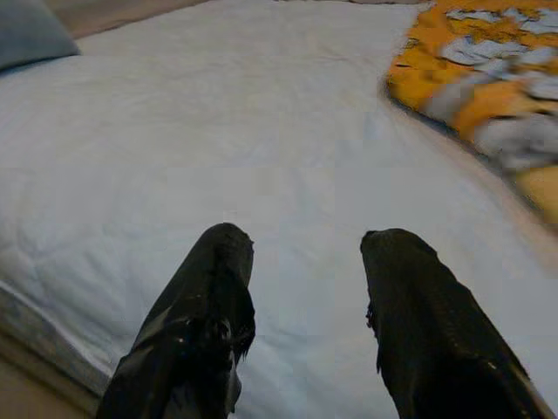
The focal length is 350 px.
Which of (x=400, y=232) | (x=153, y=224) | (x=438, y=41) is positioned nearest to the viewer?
(x=400, y=232)

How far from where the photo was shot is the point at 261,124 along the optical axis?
50.5cm

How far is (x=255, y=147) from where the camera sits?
455mm

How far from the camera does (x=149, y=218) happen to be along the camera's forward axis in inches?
14.40

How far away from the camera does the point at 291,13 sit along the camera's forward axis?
1.041 m

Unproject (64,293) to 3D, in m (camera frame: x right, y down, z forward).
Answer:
(-0.209, 0.086, 0.345)

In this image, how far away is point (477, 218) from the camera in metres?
0.337

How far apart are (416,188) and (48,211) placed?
0.405 meters

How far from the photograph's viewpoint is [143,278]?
324 millimetres

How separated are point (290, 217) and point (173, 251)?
11.7 cm

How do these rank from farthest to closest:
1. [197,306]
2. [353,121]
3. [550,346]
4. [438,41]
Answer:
[438,41], [353,121], [550,346], [197,306]

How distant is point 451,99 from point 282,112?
0.231 meters

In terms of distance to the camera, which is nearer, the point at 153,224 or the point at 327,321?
the point at 327,321

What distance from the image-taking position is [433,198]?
36.4cm

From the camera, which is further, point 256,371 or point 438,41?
point 438,41

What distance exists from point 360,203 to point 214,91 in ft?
1.200

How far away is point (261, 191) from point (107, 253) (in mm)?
167

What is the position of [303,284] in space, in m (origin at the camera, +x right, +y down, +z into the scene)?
(0.021, 0.065, 0.295)

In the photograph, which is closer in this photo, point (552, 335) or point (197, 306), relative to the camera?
point (197, 306)

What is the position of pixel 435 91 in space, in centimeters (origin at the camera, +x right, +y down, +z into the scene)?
(20.7, -15.2, 46.4)

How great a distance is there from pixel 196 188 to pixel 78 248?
13.4 centimetres

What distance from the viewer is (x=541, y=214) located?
1.089ft

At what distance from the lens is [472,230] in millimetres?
326
